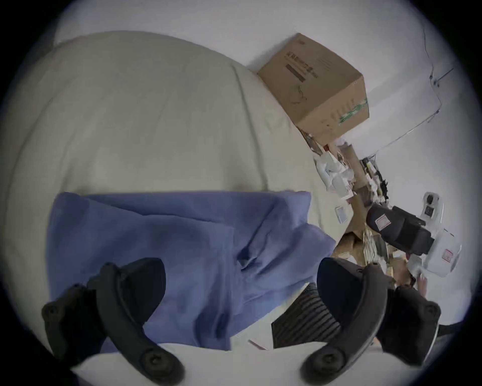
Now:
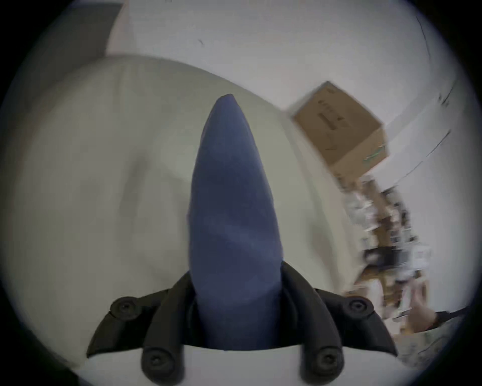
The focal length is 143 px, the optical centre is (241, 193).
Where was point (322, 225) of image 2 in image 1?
[268, 188]
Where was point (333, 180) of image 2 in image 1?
[301, 136]
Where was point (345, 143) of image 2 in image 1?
[316, 95]
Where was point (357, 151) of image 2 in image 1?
[331, 105]
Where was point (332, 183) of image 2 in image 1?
[298, 139]
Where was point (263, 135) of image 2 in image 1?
[190, 76]
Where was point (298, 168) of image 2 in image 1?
[238, 112]
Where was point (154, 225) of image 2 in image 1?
out of view
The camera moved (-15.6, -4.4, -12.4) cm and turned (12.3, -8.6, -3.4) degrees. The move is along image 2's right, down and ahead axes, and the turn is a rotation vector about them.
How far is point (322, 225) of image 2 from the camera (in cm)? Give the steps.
In image 1: (268, 188)
Lens distortion: too large to triangulate
Depth by eye ≈ 38.6 cm
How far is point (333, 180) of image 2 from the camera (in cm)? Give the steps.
In image 1: (301, 136)
Lens distortion: too large to triangulate
Depth by eye ≈ 75.2 cm
